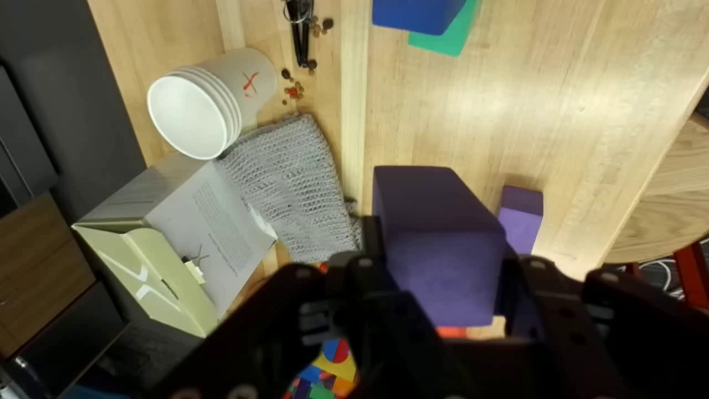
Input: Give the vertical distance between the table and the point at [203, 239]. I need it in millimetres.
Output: 109 millimetres
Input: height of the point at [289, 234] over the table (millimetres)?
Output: 29 millimetres
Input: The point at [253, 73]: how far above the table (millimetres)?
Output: 39 millimetres
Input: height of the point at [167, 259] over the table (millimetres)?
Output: 160 millimetres
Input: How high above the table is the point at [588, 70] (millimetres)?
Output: 0 millimetres
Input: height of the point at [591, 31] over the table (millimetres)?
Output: 0 millimetres
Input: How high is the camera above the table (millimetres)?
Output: 358 millimetres
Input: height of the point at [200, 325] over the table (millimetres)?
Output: 168 millimetres
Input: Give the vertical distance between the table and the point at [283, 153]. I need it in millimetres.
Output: 21 millimetres
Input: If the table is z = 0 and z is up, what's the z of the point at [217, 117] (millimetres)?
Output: 109 millimetres
